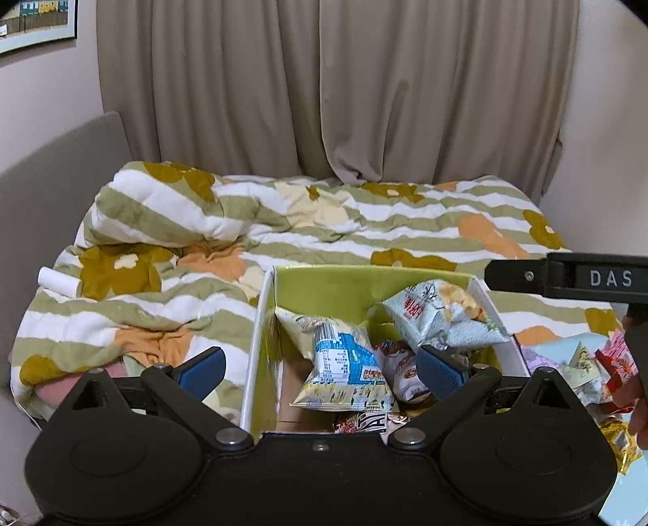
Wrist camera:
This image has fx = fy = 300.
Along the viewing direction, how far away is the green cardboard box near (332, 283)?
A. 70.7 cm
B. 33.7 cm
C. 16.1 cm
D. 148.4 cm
B. 33.7 cm
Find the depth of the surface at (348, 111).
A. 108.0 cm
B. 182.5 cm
A. 108.0 cm
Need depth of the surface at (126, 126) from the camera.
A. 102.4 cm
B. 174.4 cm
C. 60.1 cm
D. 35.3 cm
A. 102.4 cm
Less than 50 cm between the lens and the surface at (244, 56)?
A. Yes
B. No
B. No
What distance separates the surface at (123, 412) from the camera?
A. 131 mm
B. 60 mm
B. 60 mm
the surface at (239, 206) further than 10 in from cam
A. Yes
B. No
A. Yes
